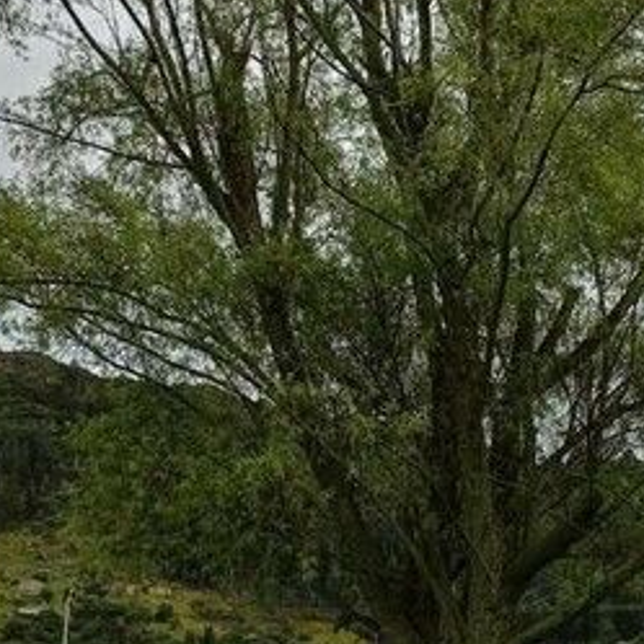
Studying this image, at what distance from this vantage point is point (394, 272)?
13839 millimetres

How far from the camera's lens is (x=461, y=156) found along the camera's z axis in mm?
13231

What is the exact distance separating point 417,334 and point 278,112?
2863 mm

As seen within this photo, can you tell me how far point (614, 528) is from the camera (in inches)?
613

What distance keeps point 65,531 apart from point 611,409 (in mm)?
5996

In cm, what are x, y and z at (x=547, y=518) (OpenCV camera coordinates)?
(233, 203, 1498)

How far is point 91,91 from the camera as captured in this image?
637 inches

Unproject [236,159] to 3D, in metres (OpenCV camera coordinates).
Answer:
(-0.88, -1.70, 15.30)

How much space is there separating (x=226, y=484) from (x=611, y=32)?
17.4 feet

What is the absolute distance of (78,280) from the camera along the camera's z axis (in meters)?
14.1

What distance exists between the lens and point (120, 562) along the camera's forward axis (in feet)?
51.7

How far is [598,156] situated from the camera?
13596 mm

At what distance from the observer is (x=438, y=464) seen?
14.6 metres

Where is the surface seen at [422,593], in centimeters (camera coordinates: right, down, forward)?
(104, 279, 1503)

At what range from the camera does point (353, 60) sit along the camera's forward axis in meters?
14.8

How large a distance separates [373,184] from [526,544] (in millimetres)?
3943

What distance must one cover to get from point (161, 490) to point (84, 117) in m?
4.22

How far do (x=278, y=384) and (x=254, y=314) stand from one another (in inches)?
58.5
